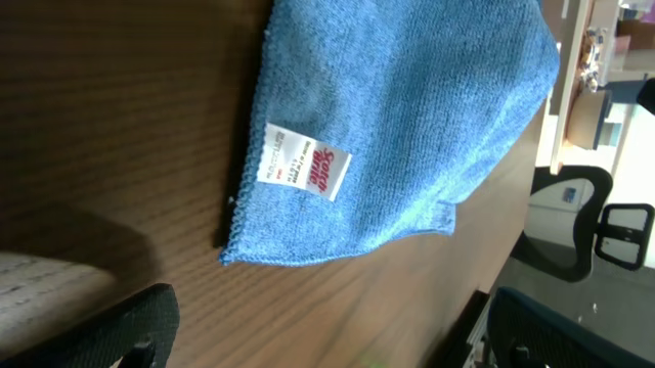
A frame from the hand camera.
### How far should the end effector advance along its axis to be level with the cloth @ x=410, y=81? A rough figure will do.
For the fingertips to be even with the cloth @ x=410, y=81, the arm must advance 4 in.

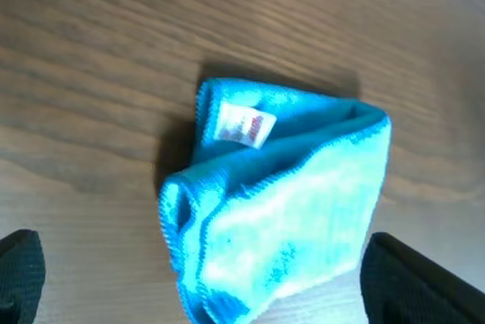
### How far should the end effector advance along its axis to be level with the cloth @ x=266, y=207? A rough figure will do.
For the fingertips to be even with the cloth @ x=266, y=207, the arm must advance 4 in.

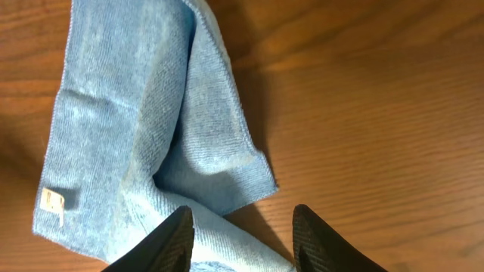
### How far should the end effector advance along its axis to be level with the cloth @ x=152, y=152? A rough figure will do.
For the fingertips to be even with the cloth @ x=152, y=152, the arm must advance 4 in.

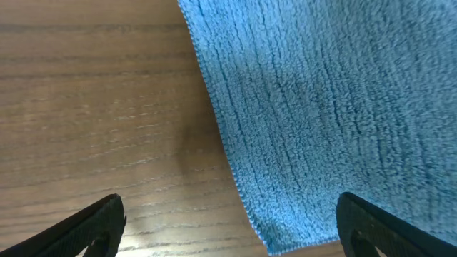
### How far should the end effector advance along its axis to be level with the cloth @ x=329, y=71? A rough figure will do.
For the fingertips to be even with the cloth @ x=329, y=71, the arm must advance 2 in.

